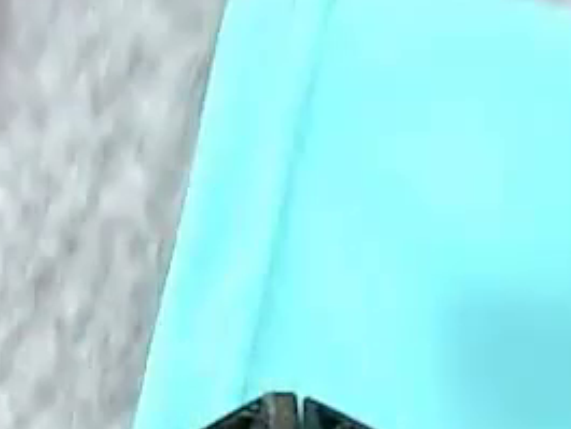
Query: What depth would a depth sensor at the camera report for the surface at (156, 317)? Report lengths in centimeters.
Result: roughly 18.6 cm
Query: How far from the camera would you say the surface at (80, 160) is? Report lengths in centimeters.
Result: roughly 18.6 cm
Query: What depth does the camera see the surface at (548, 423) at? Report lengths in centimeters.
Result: roughly 18.7 cm
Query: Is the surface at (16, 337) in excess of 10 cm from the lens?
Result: yes
